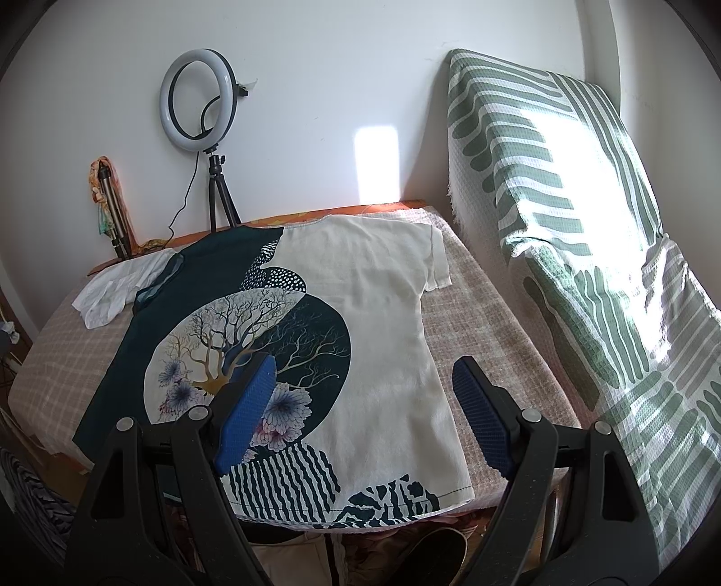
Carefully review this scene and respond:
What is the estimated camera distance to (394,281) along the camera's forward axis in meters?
0.417

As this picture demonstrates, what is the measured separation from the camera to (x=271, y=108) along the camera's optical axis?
0.538m

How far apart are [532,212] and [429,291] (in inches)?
9.22

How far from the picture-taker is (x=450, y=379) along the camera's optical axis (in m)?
0.270

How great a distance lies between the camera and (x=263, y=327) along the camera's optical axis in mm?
353

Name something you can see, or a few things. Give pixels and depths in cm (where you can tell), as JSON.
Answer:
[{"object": "checked table cover", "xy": [473, 325], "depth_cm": 32.9}, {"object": "short-sleeved shirt", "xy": [383, 325], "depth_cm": 34.4}, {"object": "green-striped cushion", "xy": [563, 217], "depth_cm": 40.7}, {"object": "crumpled white garment", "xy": [117, 289]}, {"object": "tripod", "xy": [198, 97], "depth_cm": 48.1}]

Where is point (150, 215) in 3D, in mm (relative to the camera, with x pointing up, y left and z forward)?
(204, 635, 641)

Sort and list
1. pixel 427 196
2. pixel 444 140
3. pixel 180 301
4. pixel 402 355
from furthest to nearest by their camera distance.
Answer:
1. pixel 427 196
2. pixel 444 140
3. pixel 180 301
4. pixel 402 355

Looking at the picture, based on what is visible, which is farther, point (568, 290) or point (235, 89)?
point (235, 89)

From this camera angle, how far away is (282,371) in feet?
0.962

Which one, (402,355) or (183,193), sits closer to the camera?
(402,355)

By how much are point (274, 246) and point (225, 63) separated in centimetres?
41.5

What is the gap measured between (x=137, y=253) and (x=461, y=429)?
91.7 centimetres

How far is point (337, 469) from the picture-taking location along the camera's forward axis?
7.98 inches

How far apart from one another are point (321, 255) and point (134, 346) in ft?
1.219

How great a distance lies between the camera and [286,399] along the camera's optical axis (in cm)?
26.4

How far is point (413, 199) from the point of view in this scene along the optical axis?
721mm

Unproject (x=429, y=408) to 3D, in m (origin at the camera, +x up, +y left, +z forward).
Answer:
(-0.121, -0.066, 0.246)
